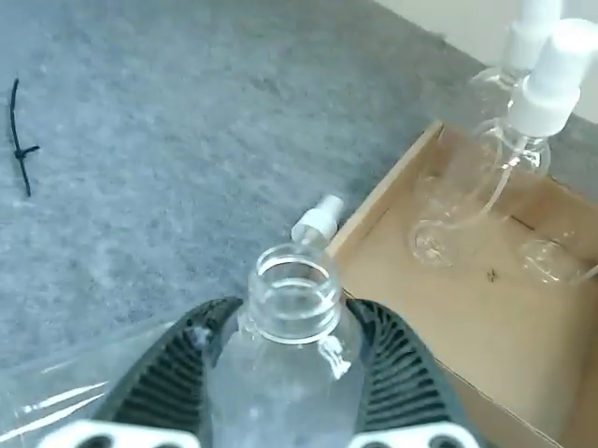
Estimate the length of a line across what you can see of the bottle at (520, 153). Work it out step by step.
Real span ≈ 3.7 cm
Endpoints: (483, 123), (546, 174)
Span in the image = sqrt((546 - 483)^2 + (174 - 123)^2) = 81 px
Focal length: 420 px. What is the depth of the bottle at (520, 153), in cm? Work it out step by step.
Depth = focal length * real span / span in the image = 420 * 3.7 / 81 = 19.2 cm
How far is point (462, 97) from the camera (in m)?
0.37
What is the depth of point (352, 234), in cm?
22.1
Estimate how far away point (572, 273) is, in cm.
27.0
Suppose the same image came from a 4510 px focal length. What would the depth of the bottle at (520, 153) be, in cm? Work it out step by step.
Depth = focal length * real span / span in the image = 4510 * 3.7 / 81 = 206.0 cm
